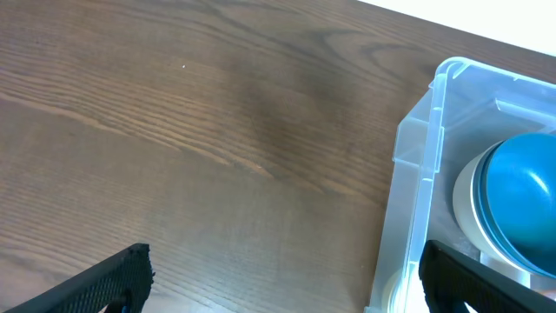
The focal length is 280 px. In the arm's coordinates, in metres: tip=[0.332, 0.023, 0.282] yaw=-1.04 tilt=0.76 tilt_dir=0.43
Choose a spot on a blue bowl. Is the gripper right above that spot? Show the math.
Blue bowl: pixel (521, 196)
Where the gripper would land: (257, 246)
Gap right in the image ≈ 0.353 m
Gap up in the image ≈ 0.069 m
Image right, in the arm's axes = (cos(yaw), sin(yaw)) = (cos(-1.04), sin(-1.04)) = (0.506, -0.862)
Image up, in the arm's axes = (-sin(yaw), cos(yaw)) = (0.862, 0.506)
Move = gap right × image right + gap up × image up = 0.353 × (0.506, -0.862) + 0.069 × (0.862, 0.506) = (0.238, -0.269) m
Goal = tip + move = (0.332, 0.023) + (0.238, -0.269) = (0.570, -0.246) m
Distance to move = √(0.238² + (-0.269)²) = 0.359 m
Lined up (within 0.02 m)? 0.359 ≥ 0.02, so no
